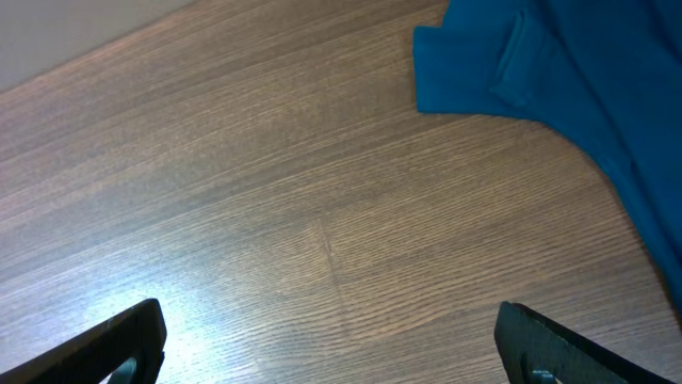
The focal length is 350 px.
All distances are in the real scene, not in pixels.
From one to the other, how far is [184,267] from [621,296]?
0.33 meters

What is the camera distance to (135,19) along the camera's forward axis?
0.37m

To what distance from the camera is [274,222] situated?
290 millimetres

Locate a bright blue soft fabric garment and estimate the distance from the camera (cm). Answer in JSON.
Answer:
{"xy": [554, 96], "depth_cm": 26.5}

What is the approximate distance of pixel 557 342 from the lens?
7.1 centimetres

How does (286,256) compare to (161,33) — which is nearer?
(286,256)

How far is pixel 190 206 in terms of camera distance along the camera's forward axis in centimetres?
30.9

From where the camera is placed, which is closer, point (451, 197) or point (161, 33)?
point (451, 197)

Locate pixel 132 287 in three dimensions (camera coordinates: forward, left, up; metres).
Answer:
(0.298, 0.178, -0.084)

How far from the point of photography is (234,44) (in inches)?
13.83

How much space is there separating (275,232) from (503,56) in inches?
9.29

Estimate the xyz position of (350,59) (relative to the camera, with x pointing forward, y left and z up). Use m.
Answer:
(0.320, -0.012, 0.122)

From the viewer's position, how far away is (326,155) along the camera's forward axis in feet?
0.98

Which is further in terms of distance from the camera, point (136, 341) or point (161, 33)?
point (161, 33)

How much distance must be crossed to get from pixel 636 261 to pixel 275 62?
33.1cm

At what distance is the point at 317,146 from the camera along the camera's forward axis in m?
0.30

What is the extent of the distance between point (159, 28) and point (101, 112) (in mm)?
111

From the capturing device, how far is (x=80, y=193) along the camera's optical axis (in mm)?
337
